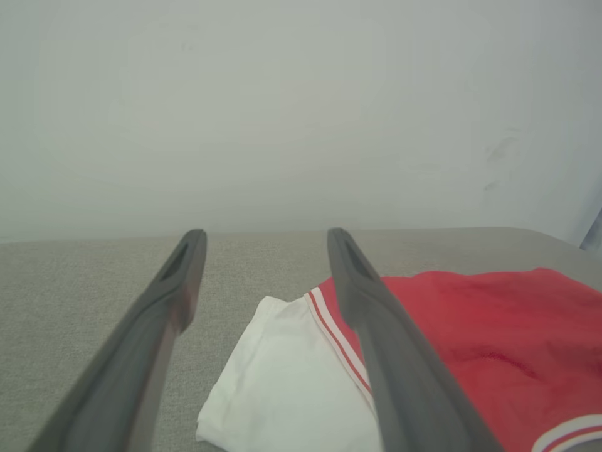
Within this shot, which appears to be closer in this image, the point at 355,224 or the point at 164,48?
the point at 164,48

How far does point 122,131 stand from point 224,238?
0.275 meters

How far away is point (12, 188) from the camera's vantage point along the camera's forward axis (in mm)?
482

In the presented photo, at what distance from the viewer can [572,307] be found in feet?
0.957

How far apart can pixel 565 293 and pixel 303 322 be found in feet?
0.818

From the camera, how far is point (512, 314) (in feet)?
0.961

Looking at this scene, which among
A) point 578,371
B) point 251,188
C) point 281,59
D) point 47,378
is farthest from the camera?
point 251,188

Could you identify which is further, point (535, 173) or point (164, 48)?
point (535, 173)

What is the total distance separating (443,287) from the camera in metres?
0.317

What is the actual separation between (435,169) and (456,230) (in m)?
0.207

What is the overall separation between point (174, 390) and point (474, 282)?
0.288 metres

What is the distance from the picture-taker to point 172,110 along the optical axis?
0.505 metres

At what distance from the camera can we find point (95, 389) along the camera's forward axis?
5.5 centimetres

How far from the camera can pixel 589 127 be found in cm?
81.5

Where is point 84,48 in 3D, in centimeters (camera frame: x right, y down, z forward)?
(-33.4, -27.4, 42.8)

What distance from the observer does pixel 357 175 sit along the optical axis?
67.3cm

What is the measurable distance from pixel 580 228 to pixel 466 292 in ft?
3.333

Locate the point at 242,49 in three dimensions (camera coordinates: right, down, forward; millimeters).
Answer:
(-99, -298, 498)

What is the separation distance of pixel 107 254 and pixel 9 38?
36.9 cm

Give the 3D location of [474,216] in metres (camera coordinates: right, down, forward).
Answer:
(0.459, -0.027, 0.838)

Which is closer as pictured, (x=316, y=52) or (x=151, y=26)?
(x=151, y=26)

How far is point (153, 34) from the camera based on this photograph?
0.449 meters

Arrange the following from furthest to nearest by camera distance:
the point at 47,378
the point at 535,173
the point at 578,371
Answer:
the point at 535,173
the point at 578,371
the point at 47,378
